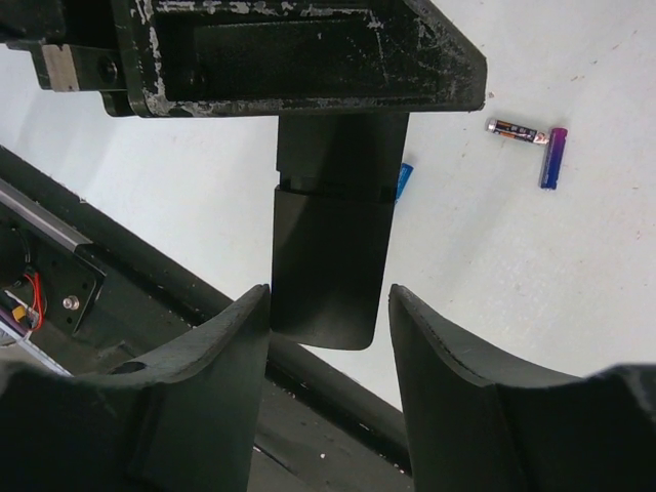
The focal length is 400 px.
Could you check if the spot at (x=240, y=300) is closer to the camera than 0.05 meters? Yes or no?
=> No
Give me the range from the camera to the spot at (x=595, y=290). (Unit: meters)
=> 0.289
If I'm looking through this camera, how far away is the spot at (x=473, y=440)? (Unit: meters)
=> 0.061
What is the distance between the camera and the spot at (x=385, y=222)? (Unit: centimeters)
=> 12.6
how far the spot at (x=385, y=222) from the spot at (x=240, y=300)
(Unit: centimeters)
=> 5.2
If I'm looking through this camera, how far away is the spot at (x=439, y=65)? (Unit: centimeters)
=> 9.6
